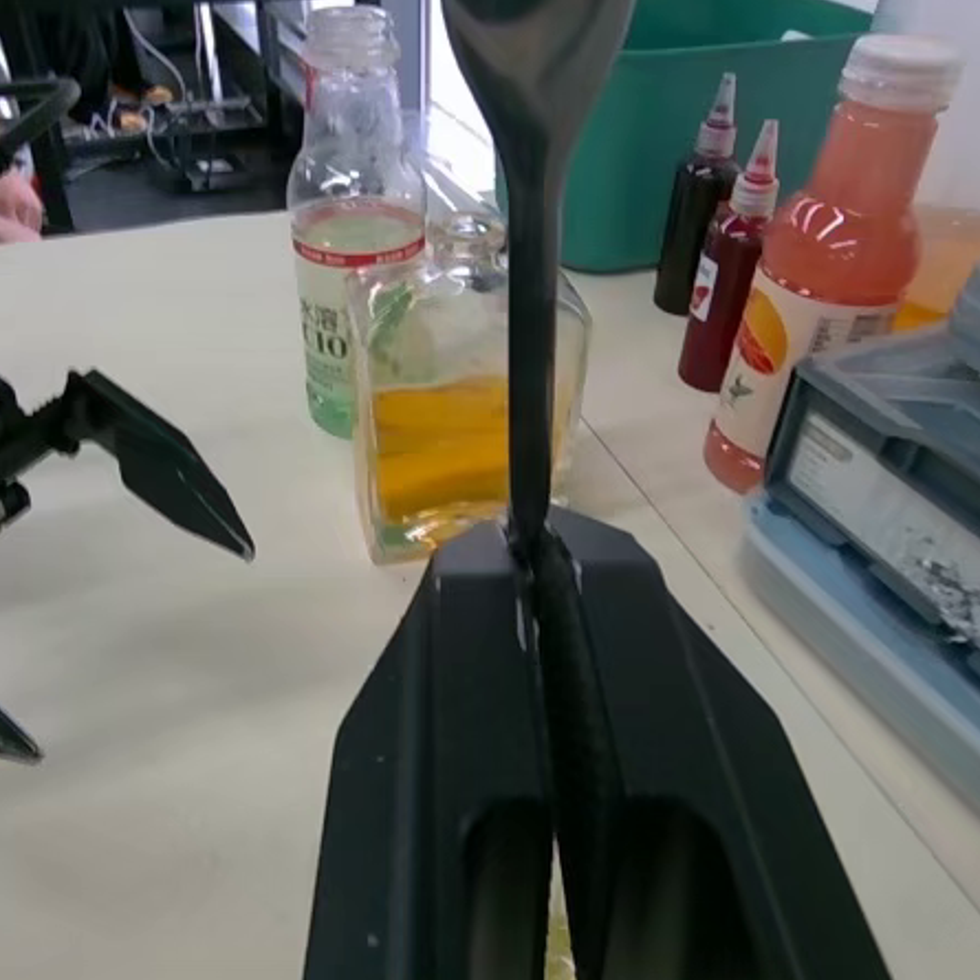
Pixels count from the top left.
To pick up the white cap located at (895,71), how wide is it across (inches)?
1.6 in
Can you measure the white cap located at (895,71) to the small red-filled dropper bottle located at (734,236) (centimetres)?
13.2 cm
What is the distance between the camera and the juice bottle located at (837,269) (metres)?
0.349 m
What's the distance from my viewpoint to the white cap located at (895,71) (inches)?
12.4 in
